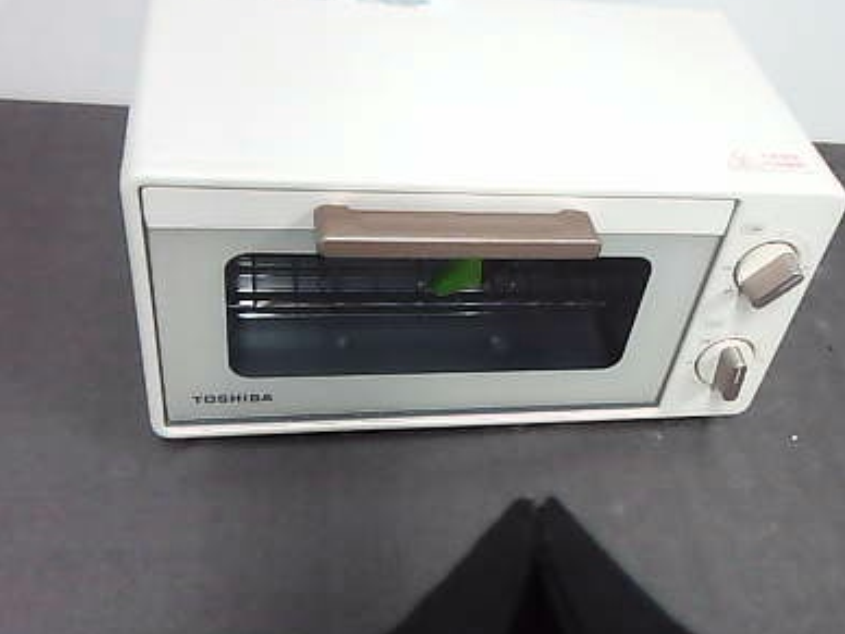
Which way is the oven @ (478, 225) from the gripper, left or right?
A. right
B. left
B. left
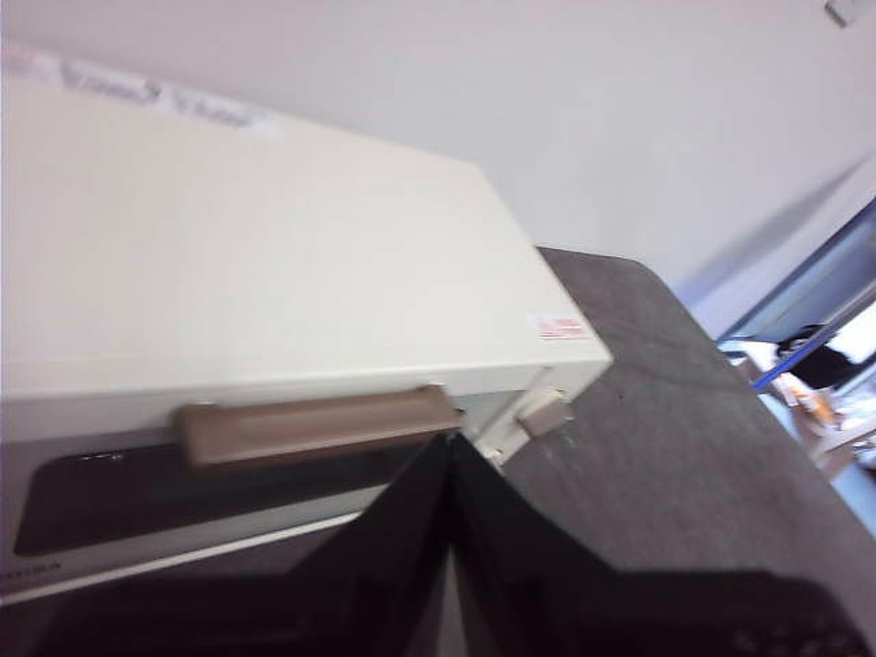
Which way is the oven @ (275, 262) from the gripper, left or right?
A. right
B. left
B. left
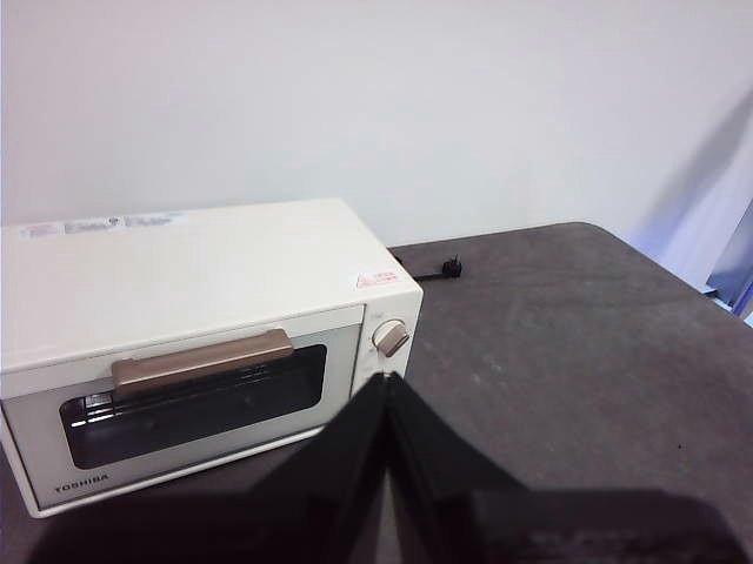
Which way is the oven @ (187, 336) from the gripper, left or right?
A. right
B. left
B. left
